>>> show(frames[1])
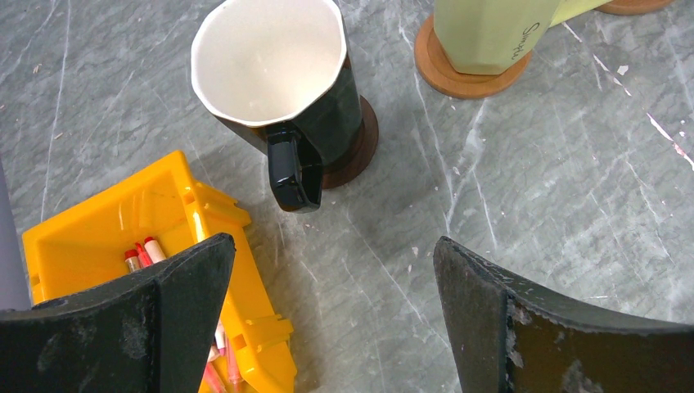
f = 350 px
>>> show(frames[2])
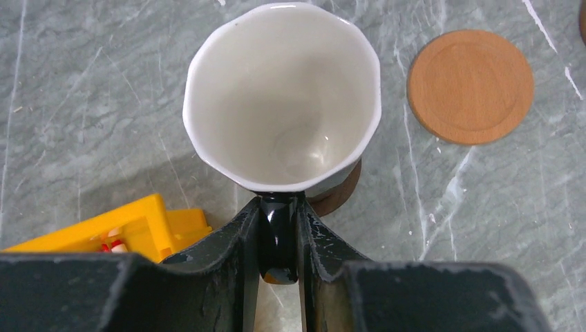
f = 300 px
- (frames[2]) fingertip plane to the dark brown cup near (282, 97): 5.8 cm
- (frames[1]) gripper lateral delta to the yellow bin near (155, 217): 13.7 cm to the left
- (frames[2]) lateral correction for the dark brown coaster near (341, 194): 4.3 cm to the right
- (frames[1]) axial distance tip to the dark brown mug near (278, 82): 11.6 cm
